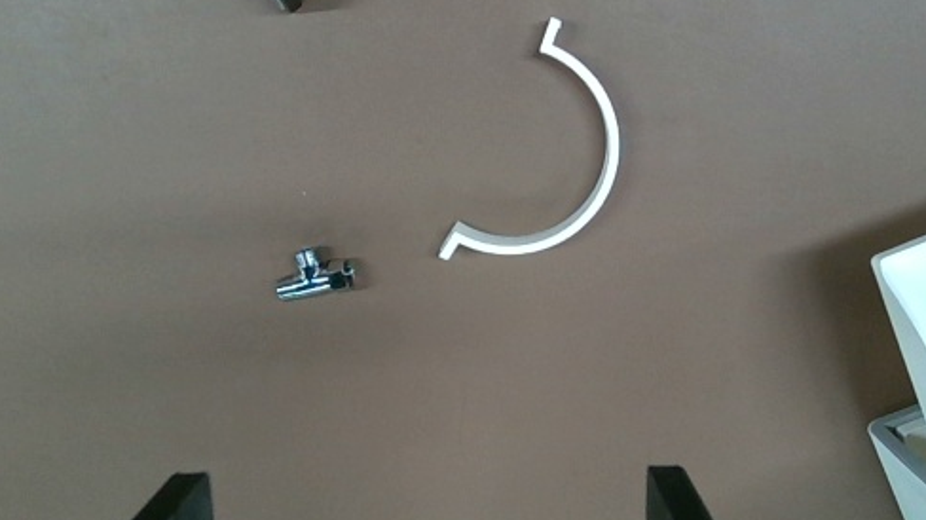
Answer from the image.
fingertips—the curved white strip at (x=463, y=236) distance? approximately 15.5 in
